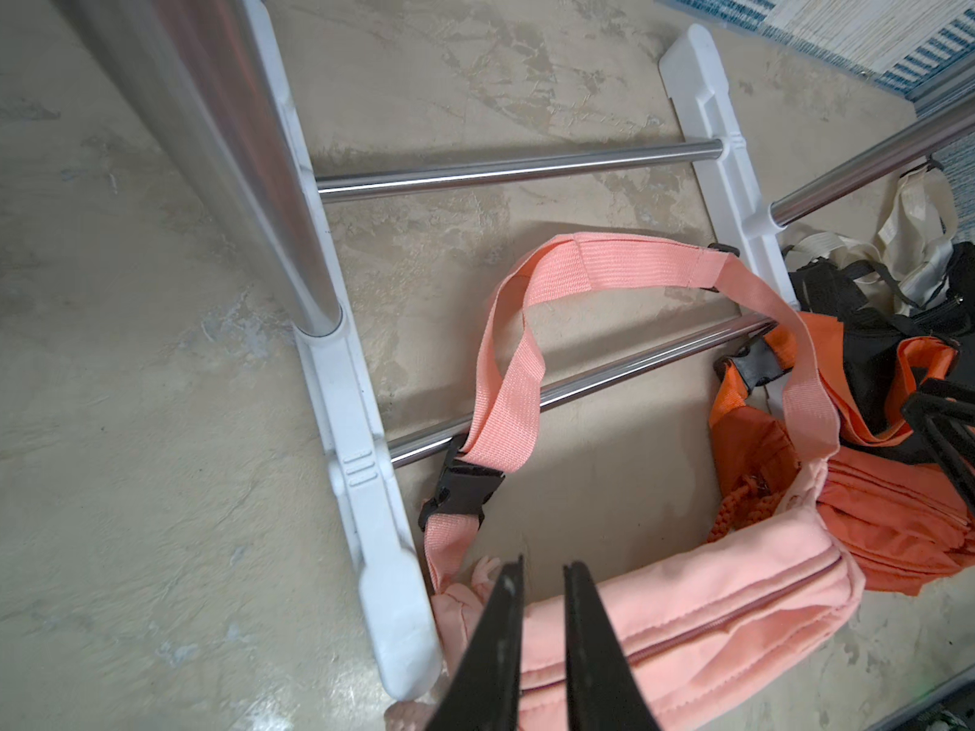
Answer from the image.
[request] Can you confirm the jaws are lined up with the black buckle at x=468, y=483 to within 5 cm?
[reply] no
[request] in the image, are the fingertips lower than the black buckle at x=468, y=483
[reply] yes
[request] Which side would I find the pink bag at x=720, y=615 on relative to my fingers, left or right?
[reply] right
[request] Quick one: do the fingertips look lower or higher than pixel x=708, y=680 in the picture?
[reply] higher
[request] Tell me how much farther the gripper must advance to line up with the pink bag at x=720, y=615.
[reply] 3.3 in
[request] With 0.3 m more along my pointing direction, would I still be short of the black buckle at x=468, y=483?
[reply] no
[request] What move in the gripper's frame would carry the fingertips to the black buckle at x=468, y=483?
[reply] 1.9 in left, 3.5 in down and 4.9 in forward
